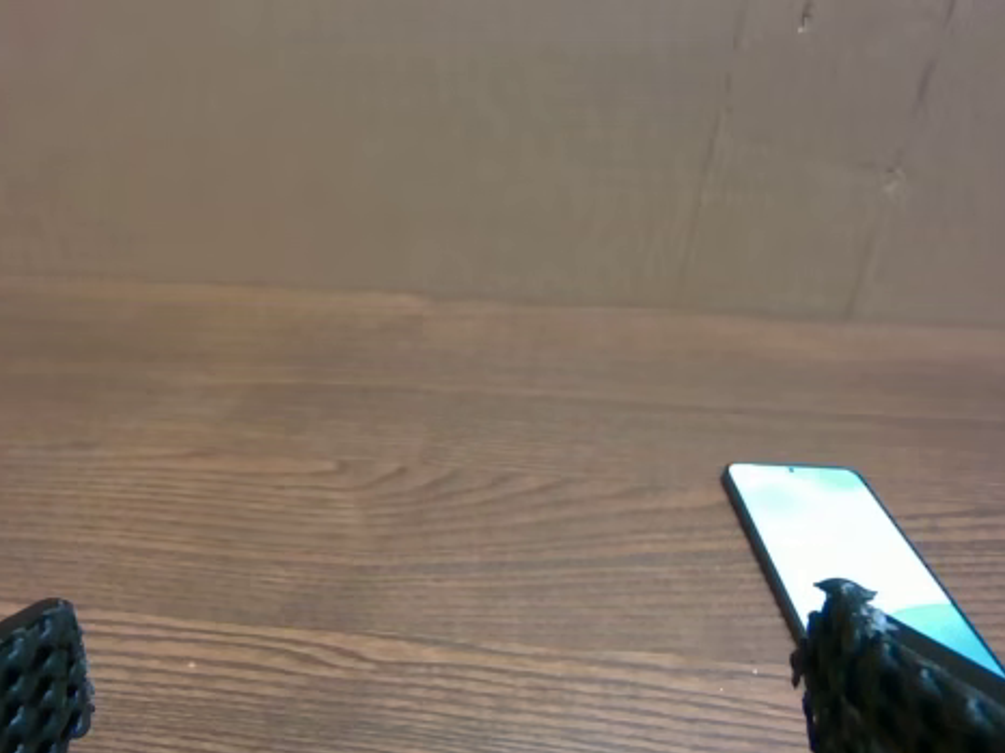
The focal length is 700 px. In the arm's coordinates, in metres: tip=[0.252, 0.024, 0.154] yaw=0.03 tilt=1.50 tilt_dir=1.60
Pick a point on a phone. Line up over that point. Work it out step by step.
Phone: pixel (822, 529)
Spot straight below the gripper: below the picture
Offset right in the picture ≈ 0.210 m
Offset up in the picture ≈ 0.208 m
Picture right, in the arm's axes = (cos(yaw), sin(yaw)) = (cos(0.03), sin(0.03)) = (1.000, 0.030)
Picture up, in the arm's axes = (-sin(yaw), cos(yaw)) = (-0.030, 1.000)
Move = offset right × picture right + offset up × picture up = 0.210 × (1.000, 0.030) + 0.208 × (-0.030, 1.000) = (0.204, 0.214) m
Goal = tip + move = (0.252, 0.024) + (0.204, 0.214) = (0.456, 0.238) m
Distance to move = √(0.204² + 0.214²) = 0.296 m
Lined up before moving (within 0.02 m)? 0.296 ≥ 0.02, so no
